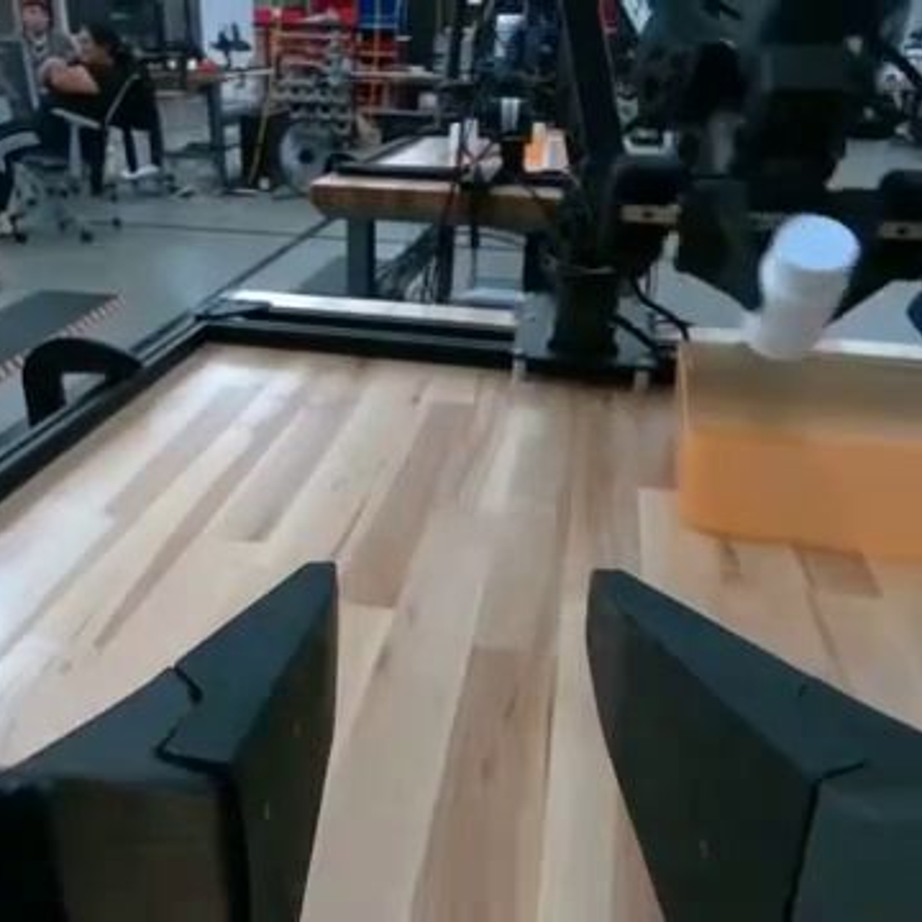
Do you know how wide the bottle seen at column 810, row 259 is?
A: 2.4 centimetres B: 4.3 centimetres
B
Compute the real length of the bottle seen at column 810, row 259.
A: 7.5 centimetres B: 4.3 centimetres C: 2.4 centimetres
A
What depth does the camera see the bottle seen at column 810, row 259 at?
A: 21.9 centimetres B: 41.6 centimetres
B
